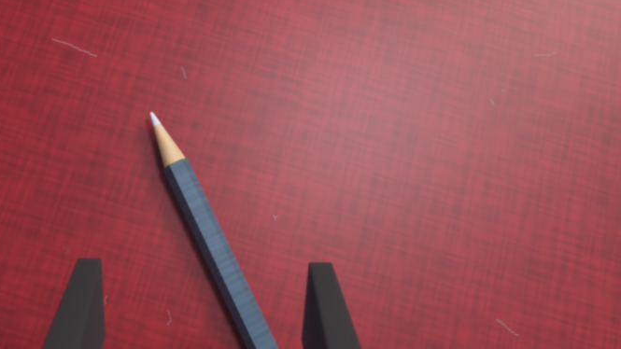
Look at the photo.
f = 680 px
- Quick check: fingertips to the pencil at pixel column 213, row 244, along the approach axis, how far (centimetres)?
- About 4.9 centimeters.
- Compute the lateral displacement of point column 599, row 208 from the center of the fingertips. Use centimetres.
- Right: 12.9 centimeters.
- Determine whether the gripper is lined up with the pencil at pixel column 213, row 244 to a tolerance of 3.2 centimeters. True or false?
- True.
- sideways and vertical correction to aim the gripper at point column 475, row 96 (centimetres)?
- Right: 9.1 centimeters, up: 1.2 centimeters.
- To point the jaws dead-on at point column 494, row 101, how much should they move horizontally and vertically in the gripper's frame (centimetres)?
- Right: 9.7 centimeters, up: 1.1 centimeters.
- tcp to point column 599, row 208 along the approach axis, how far
Use centimetres.
- About 6.8 centimeters.
